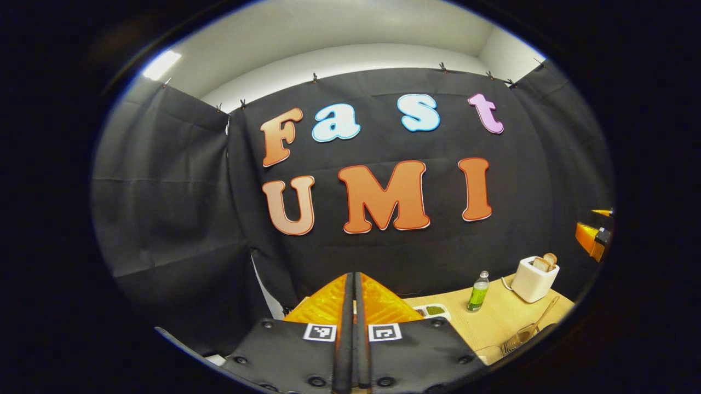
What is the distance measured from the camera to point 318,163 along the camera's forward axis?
0.794 metres

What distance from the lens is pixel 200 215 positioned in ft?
2.045

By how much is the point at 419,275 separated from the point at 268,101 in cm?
139.8

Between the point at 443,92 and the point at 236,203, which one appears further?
the point at 236,203

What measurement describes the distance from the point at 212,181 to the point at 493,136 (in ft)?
4.780

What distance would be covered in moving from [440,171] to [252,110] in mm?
1204

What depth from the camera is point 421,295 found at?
0.644 m

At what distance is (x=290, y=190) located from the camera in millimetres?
840

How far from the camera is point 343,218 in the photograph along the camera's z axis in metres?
0.760

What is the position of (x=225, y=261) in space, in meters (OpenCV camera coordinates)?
(-0.660, 0.376, 0.706)

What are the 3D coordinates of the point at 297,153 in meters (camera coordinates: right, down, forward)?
(-0.267, -0.265, 0.829)

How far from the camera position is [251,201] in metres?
0.931

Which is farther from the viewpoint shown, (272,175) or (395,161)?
(272,175)

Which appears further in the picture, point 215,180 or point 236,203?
point 236,203

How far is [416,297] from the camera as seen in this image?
64.5 centimetres

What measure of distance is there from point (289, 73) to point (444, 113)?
44.26 inches

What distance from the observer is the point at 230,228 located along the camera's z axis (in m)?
0.821

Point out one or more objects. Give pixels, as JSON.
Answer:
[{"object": "toaster", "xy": [534, 279]}, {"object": "spoon", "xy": [541, 316]}]
